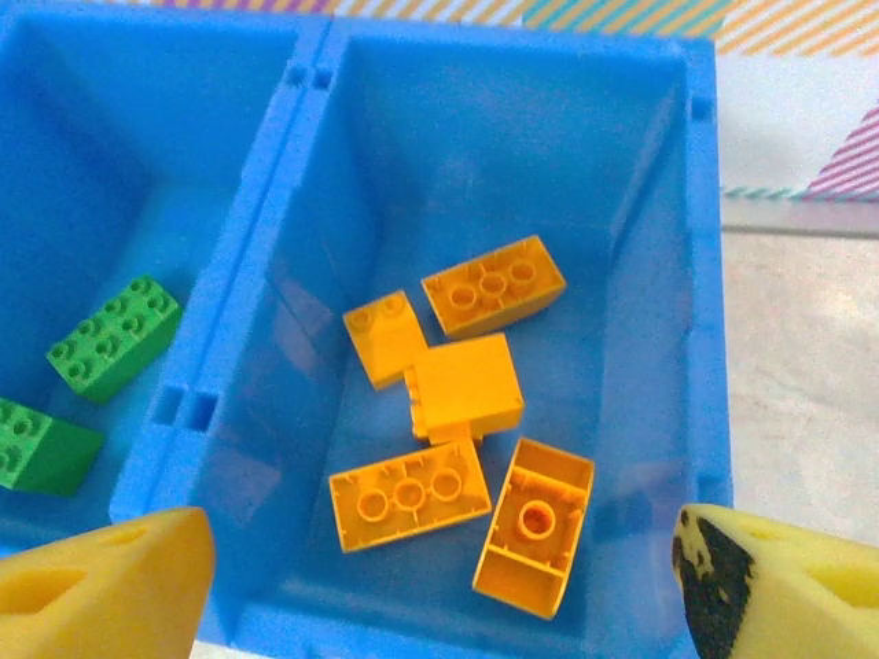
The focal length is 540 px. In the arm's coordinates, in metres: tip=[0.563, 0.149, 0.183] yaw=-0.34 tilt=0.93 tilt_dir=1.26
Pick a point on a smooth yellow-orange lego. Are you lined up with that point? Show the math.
Smooth yellow-orange lego: pixel (426, 490)
Going straight down, the gripper lands at: (455, 578)
Gap right in the image ≈ -0.011 m
Gap up in the image ≈ 0.033 m
Image right, in the arm's axes = (cos(yaw), sin(yaw)) = (cos(-0.34), sin(-0.34)) = (0.943, -0.333)
Image up, in the arm's axes = (-sin(yaw), cos(yaw)) = (0.333, 0.943)
Move = gap right × image right + gap up × image up = -0.011 × (0.943, -0.333) + 0.033 × (0.333, 0.943) = (0.001, 0.035) m
Target = tip + move = (0.563, 0.149) + (0.001, 0.035) = (0.564, 0.184) m
Distance to move = √(0.001² + 0.035²) = 0.035 m
Lined up (within 0.02 m)? 0.035 ≥ 0.02, so no
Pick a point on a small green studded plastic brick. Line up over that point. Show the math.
Small green studded plastic brick: pixel (114, 343)
Going straight down, the gripper lands at: (455, 578)
Gap right in the image ≈ -0.166 m
Gap up in the image ≈ 0.106 m
Image right, in the arm's axes = (cos(yaw), sin(yaw)) = (cos(-0.34), sin(-0.34)) = (0.943, -0.333)
Image up, in the arm's axes = (-sin(yaw), cos(yaw)) = (0.333, 0.943)
Move = gap right × image right + gap up × image up = -0.166 × (0.943, -0.333) + 0.106 × (0.333, 0.943) = (-0.121, 0.155) m
Target = tip + move = (0.563, 0.149) + (-0.121, 0.155) = (0.442, 0.304) m
Distance to move = √((-0.121)² + 0.155²) = 0.197 m
Already lined up (within 0.02 m)? 0.197 ≥ 0.02, so no
